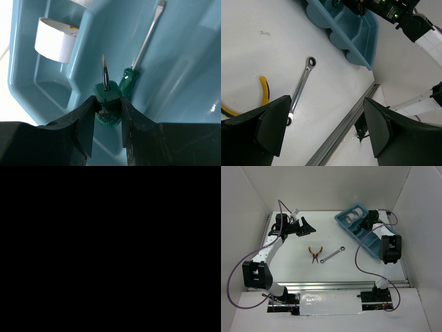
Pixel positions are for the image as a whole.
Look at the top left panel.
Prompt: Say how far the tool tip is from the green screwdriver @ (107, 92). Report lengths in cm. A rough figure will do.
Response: 2 cm.

